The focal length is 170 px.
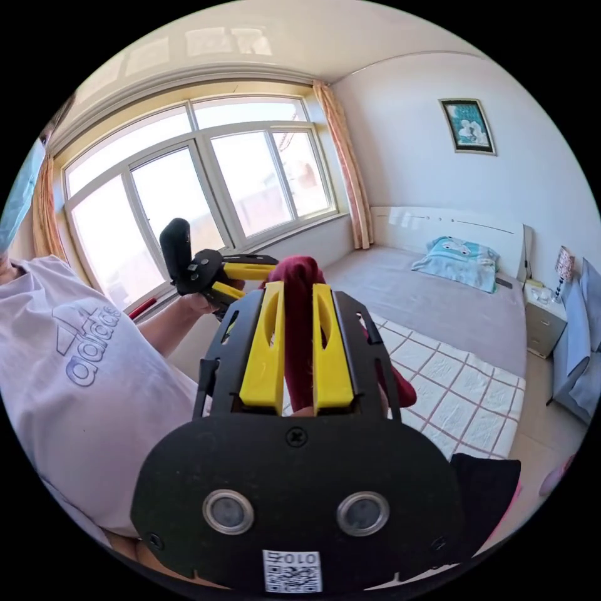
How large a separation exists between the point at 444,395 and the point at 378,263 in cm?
142.8

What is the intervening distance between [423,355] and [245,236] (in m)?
1.65

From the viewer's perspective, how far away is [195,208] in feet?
3.99

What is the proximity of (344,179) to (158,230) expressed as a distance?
1985 millimetres

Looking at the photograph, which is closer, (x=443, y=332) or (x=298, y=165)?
(x=443, y=332)

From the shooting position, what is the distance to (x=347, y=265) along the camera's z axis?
1847 millimetres

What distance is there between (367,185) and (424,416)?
230.6 cm

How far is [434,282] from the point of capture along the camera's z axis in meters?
1.22

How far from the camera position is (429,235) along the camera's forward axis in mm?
1532

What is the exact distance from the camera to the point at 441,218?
1344 mm

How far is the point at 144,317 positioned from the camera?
3.280 feet

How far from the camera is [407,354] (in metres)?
0.79

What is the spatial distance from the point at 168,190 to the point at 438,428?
89.43 inches

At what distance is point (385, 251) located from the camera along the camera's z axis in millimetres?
1904

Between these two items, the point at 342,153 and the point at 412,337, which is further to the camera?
the point at 342,153

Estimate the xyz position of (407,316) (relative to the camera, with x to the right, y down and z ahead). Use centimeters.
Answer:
(69.4, 7.1, 102.9)

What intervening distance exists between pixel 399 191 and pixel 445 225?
639 mm

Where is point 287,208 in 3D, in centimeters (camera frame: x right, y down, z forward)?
(-15.7, -105.5, 172.9)

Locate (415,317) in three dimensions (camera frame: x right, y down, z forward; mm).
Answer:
(744, 75, 1004)

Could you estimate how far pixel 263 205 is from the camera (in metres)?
1.58

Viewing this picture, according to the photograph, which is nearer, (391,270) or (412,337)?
(412,337)
